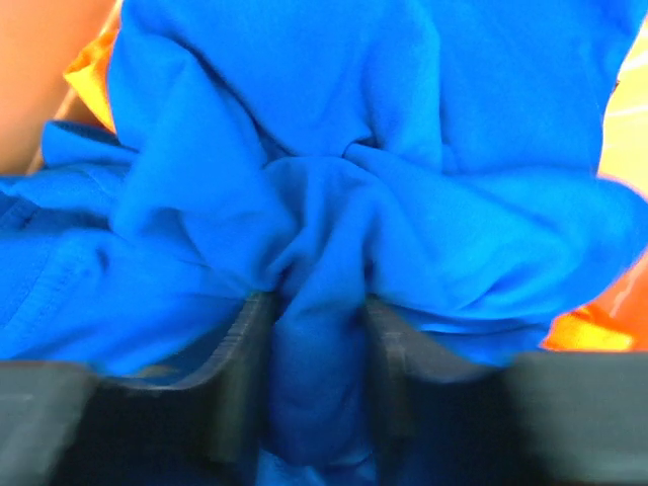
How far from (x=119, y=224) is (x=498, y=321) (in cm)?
13.1

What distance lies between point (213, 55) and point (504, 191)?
0.108 meters

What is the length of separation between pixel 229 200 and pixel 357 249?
45mm

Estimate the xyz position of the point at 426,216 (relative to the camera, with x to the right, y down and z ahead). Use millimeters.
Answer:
(33, -10, 130)

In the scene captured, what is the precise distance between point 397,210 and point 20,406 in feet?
0.361

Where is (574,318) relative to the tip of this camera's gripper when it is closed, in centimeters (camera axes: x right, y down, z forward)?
(11.4, 1.4, 2.5)

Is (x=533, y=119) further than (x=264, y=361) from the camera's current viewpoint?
Yes

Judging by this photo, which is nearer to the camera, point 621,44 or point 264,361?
point 264,361

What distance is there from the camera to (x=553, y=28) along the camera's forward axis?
0.150 m

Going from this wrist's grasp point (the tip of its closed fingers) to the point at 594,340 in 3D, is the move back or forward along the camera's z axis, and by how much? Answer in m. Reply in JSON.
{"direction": "forward", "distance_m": 0.022}

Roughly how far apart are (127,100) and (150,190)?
3.3 cm

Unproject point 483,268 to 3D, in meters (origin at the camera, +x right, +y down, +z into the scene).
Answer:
(0.053, 0.008, 0.132)

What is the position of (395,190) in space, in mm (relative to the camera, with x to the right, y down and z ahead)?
(23, -18, 133)

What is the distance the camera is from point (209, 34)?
12.7 cm

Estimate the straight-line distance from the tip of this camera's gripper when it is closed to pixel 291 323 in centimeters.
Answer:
3.0

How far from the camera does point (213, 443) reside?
62 mm

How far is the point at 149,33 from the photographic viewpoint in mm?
130

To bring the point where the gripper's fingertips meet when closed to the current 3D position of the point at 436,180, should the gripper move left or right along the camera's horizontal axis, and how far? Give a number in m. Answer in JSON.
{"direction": "right", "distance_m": 0.040}

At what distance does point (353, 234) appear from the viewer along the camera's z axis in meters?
0.126

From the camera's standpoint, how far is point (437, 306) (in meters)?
0.128

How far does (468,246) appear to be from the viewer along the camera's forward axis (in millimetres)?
130

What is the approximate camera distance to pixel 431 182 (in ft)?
0.433

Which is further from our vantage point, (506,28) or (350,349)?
(506,28)

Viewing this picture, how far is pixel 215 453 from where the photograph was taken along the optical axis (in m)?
0.065
